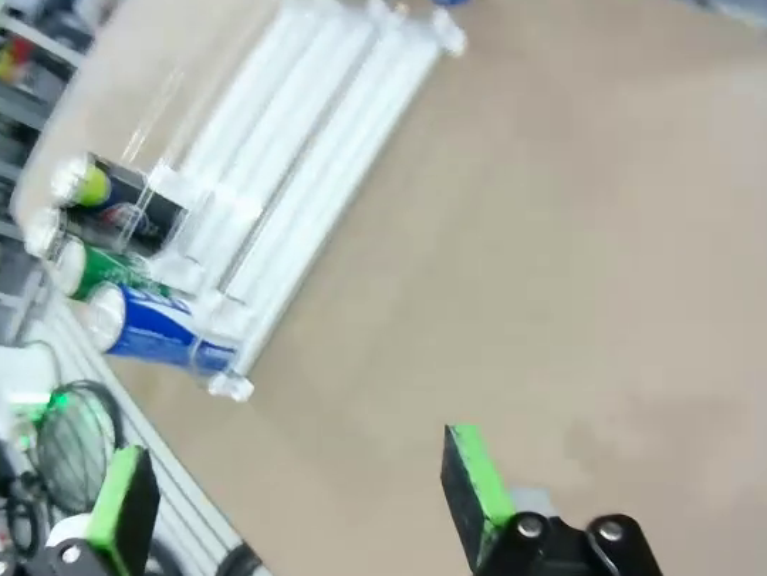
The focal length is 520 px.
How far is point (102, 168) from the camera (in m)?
0.435
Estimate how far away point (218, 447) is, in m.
0.460
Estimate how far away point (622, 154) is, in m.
0.317
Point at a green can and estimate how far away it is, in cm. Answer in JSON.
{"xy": [84, 265], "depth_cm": 38.9}
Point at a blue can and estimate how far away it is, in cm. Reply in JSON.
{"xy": [141, 324], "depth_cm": 35.9}
